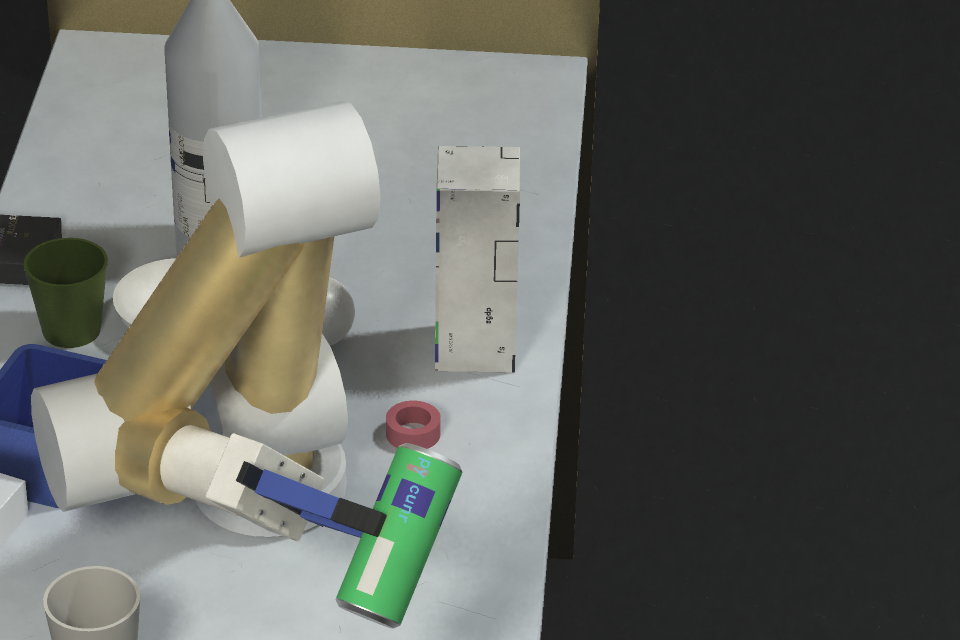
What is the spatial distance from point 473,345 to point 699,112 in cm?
178.7

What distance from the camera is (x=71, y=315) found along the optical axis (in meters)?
2.687

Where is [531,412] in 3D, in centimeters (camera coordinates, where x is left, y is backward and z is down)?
(-4.7, -265.1, 8.4)

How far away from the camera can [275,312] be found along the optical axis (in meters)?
2.340

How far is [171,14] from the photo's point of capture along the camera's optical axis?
3.152 metres

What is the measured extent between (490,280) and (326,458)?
0.233 meters

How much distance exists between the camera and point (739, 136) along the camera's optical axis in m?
4.348

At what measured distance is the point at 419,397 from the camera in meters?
2.666

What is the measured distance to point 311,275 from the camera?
2.315m

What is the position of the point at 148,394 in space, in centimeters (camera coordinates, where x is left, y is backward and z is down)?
(26.3, -230.1, 5.9)

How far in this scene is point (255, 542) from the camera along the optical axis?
250.1 centimetres

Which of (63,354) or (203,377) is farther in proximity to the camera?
(63,354)

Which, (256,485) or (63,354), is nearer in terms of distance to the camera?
(256,485)

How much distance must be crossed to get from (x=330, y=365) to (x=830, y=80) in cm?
215.8

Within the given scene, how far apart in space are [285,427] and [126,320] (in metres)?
0.307

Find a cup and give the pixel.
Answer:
(68, 289)

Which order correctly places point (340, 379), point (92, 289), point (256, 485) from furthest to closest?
1. point (92, 289)
2. point (340, 379)
3. point (256, 485)

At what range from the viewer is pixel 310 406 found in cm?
245.7

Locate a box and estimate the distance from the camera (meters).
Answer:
(476,258), 2.619 meters
